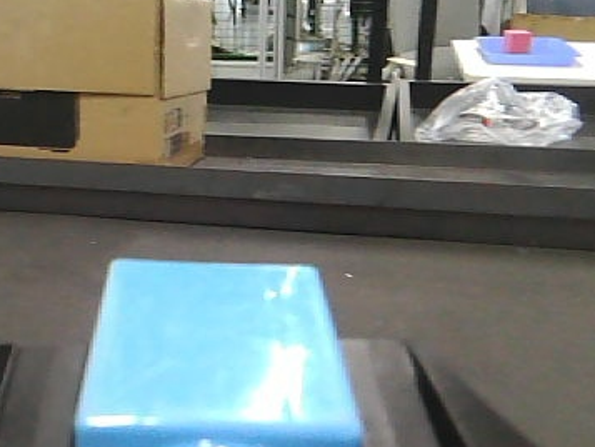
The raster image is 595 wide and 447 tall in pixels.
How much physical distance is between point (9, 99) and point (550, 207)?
653 mm

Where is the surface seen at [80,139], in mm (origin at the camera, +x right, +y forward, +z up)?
(-270, 1010, 105)

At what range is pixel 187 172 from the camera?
0.982m

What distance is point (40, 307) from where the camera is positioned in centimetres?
81.3

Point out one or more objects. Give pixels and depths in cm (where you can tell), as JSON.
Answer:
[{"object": "brown cardboard box", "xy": [15, 75], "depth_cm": 99.0}, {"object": "crumpled clear plastic bag", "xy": [499, 110]}]

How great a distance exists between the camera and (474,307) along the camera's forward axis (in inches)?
33.21

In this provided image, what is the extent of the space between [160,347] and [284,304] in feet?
0.061

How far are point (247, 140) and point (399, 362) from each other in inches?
45.00

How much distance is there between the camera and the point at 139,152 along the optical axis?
39.70 inches

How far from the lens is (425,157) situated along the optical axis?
47.69 inches

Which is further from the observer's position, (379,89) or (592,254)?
(379,89)

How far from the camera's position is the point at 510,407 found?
68.4cm

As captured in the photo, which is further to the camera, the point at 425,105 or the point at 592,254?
the point at 425,105

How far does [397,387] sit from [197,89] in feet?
3.407

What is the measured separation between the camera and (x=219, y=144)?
1.251 metres

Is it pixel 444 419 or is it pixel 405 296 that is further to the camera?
pixel 405 296

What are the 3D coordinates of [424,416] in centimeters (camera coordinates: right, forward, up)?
(1.5, 10.1, -2.3)

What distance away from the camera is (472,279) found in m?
0.902
